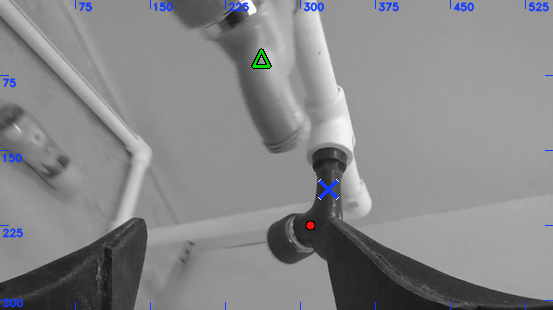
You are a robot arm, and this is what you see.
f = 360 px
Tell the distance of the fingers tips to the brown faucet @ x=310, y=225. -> 128 mm
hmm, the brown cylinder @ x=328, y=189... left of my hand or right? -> Right
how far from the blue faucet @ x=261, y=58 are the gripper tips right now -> 66 mm
